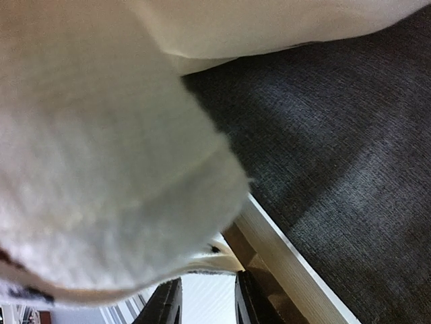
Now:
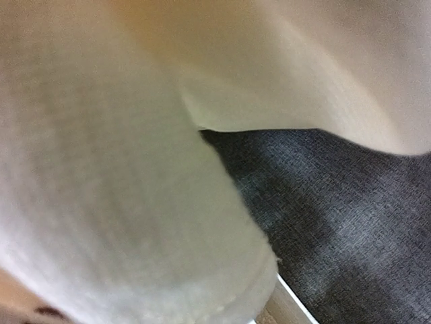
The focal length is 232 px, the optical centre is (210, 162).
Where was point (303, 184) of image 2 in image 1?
[294, 123]
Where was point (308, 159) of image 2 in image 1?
[297, 98]
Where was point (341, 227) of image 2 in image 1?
[336, 166]
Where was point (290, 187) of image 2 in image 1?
[281, 128]
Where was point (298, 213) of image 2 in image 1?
[290, 153]
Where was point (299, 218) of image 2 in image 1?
[291, 158]
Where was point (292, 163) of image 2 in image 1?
[282, 103]
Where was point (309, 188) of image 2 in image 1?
[300, 127]
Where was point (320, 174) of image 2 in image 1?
[312, 111]
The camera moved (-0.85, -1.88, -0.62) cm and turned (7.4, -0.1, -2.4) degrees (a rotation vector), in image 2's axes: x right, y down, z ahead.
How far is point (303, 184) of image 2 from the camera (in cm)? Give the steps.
Match in image 1: (294, 123)
Lens distortion: too large to triangulate
Estimated depth ≈ 14.5 cm
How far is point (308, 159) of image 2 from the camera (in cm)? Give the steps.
Match in image 1: (297, 98)
Lens distortion: too large to triangulate
Estimated depth ≈ 14.8 cm
